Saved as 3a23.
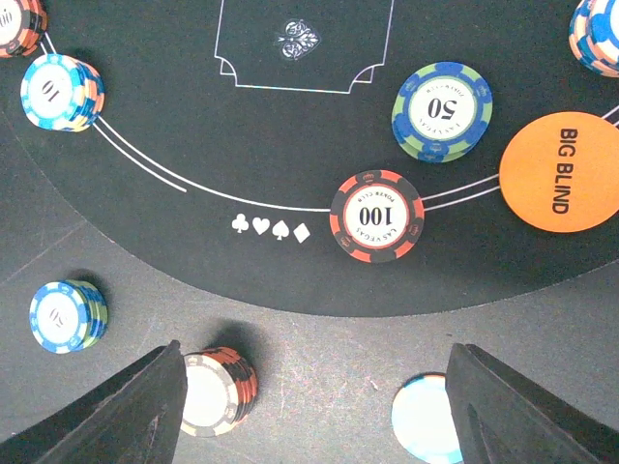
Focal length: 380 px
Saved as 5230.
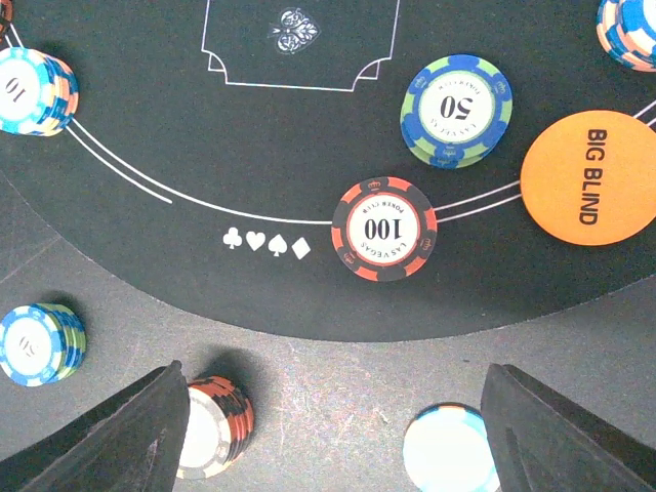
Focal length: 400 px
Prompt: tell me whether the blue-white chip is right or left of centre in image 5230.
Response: right

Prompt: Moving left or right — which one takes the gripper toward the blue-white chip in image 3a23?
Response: left

